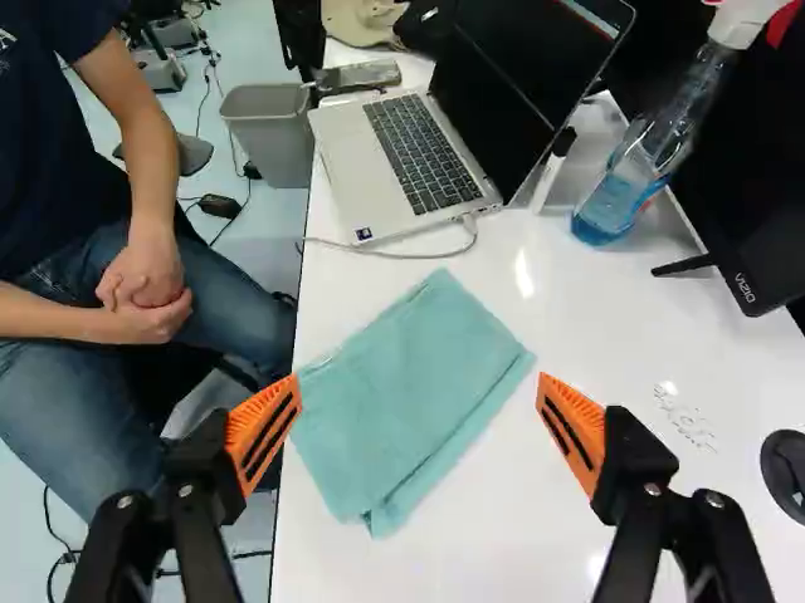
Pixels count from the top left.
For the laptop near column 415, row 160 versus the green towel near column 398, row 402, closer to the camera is the green towel.
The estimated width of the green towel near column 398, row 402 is 16.0 centimeters.
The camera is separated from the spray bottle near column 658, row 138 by 29.0 centimeters.
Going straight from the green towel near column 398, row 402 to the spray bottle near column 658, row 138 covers 36.2 centimeters.
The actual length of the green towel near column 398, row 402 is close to 23.5 centimeters.
